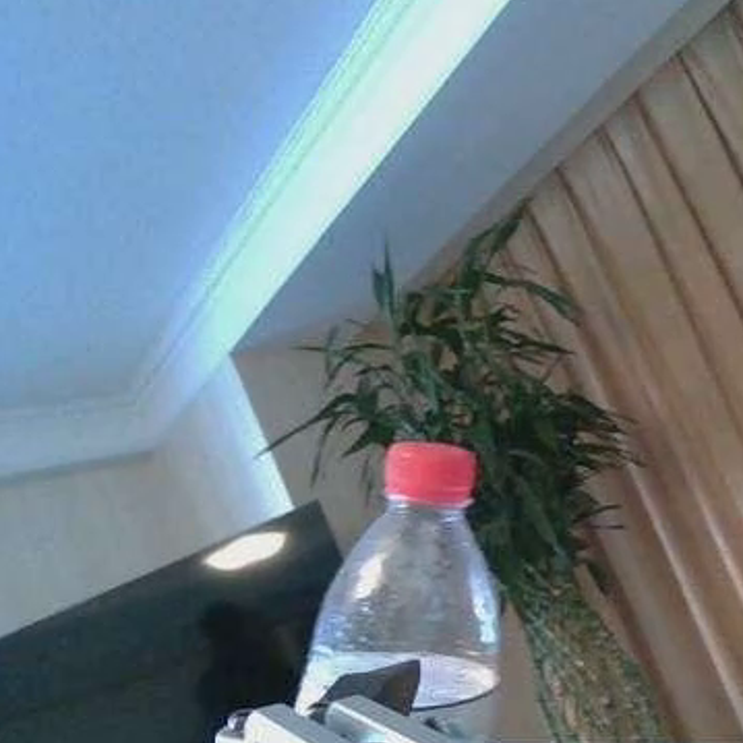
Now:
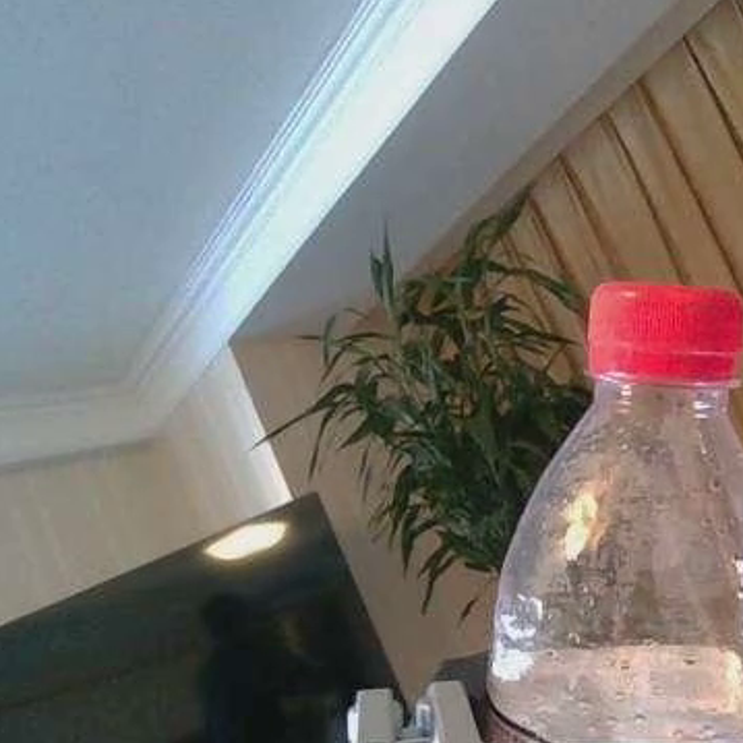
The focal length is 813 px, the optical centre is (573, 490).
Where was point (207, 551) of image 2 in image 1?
[208, 561]
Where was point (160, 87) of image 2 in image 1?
[165, 105]
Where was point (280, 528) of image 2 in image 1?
[280, 538]
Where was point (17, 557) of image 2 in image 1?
[21, 568]
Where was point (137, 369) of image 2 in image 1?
[139, 381]
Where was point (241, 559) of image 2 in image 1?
[241, 569]
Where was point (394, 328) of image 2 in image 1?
[394, 338]
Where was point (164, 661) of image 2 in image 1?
[168, 669]
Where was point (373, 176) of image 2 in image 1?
[374, 191]
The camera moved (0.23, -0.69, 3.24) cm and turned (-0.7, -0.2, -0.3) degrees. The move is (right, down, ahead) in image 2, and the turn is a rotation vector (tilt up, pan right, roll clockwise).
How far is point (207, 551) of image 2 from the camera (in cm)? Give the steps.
In image 1: (208, 561)
Lens distortion: small
With the camera's turn undone = (208, 561) rotated by (0.7, 0.2, 0.3) degrees = (211, 549)
Parallax in x = 211 - 207 = 4 px, too small to triangulate
Depth ~ 235.4 cm
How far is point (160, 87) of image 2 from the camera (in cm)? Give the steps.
In image 1: (165, 105)
Lens distortion: small
With the camera's turn undone = (165, 105) rotated by (0.7, 0.2, 0.3) degrees = (168, 91)
Parallax in x = 168 - 160 = 8 px, too small to triangulate
Depth ~ 185.6 cm
